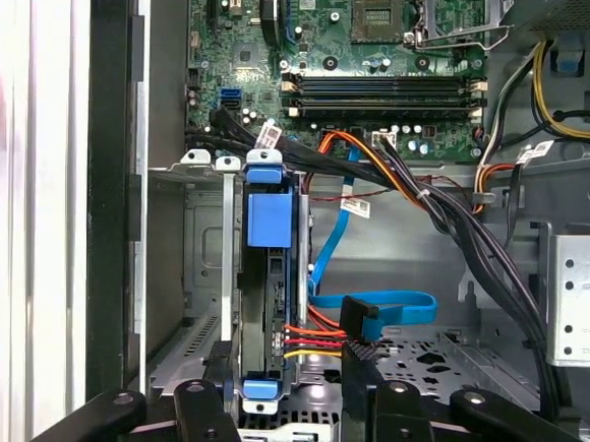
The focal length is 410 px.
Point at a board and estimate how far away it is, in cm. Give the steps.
Pixel: (230, 56)
Edge pixels: (190, 52), (485, 59)
Size in pixels = √((485 − 190)² + (59 − 52)²) = 295 px
Real size ≈ 24.3 cm
Distance = focal length × real size ÷ size in pixels = 410 × 24.3 ÷ 295 = 33.8 cm
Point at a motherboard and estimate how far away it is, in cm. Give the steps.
Pixel: (304, 41)
Edge pixels: (189, 54), (484, 58)
Size in pixels = √((484 − 189)² + (58 − 54)²) = 295 px
Real size ≈ 24.3 cm
Distance = focal length × real size ÷ size in pixels = 410 × 24.3 ÷ 295 = 33.8 cm
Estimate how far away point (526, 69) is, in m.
0.313
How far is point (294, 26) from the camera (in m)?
0.337
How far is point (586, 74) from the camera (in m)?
0.328
